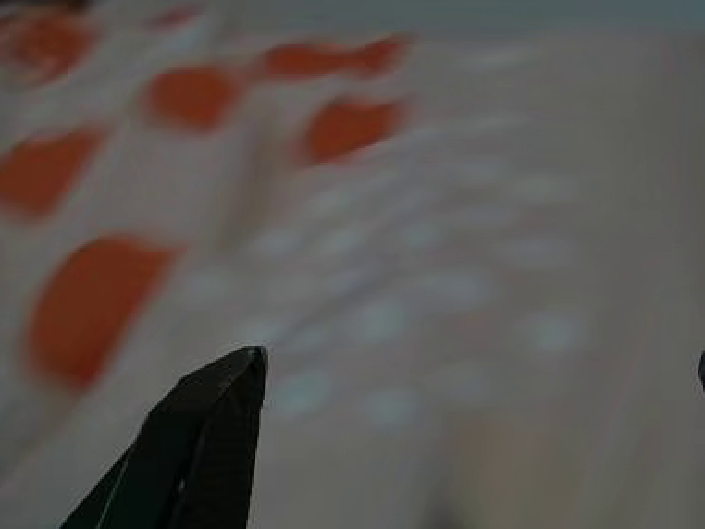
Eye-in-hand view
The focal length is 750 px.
When the point at (452, 420) and the point at (187, 69) are compared by camera distance, the farther is the point at (187, 69).
Looking through the camera, the point at (607, 424) is about 6.8 inches away.
The distance from the camera to the point at (0, 213) comes out to 11.9 inches.
Going straight from the point at (248, 350) to the point at (607, 424) covers 3.9 inches.
From the lens, the point at (248, 350) is about 4.6 inches away.
The segment joining the point at (0, 213) and the point at (272, 73) has a length of 5.0 inches.
The range from the camera to the point at (272, 73) is 13.5 inches.
The point at (185, 145) appears at a camera distance of 12.3 inches.
